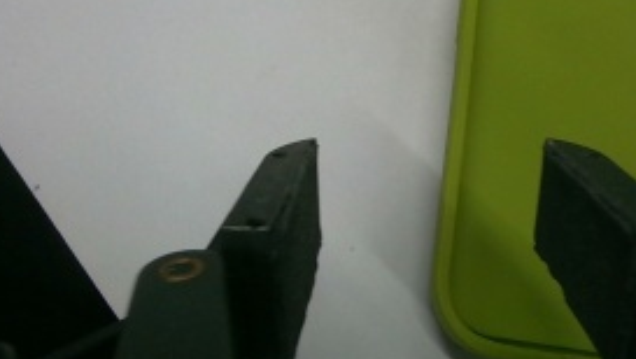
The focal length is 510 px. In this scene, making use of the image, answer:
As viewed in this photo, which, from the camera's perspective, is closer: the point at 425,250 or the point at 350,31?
the point at 425,250

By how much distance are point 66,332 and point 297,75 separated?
9.1cm

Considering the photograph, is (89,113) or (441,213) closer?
(441,213)

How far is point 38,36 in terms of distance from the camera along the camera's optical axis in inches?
6.76

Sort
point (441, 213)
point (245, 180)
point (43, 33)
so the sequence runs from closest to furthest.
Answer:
point (441, 213) → point (245, 180) → point (43, 33)

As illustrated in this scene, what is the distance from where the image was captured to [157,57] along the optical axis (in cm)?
16.4

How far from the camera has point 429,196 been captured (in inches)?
5.39

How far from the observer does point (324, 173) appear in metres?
0.144

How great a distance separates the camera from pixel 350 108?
0.490ft

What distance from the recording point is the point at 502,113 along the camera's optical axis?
14.1 centimetres

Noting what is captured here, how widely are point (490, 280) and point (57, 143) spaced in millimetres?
129

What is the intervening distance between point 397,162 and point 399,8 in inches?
2.10

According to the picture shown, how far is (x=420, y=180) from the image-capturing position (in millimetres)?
139

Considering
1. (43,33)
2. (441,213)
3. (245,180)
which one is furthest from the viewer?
(43,33)

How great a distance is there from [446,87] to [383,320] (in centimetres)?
6.9

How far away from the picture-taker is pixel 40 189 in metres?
0.153

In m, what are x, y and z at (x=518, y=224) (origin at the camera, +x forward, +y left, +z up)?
(0.130, -0.053, -0.012)

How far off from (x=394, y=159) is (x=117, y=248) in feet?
0.257

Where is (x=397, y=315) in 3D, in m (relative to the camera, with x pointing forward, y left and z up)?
(0.128, -0.020, -0.034)

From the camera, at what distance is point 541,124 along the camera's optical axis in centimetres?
13.8

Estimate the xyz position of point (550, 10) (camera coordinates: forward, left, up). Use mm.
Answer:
(151, -75, 54)

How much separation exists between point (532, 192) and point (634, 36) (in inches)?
2.53
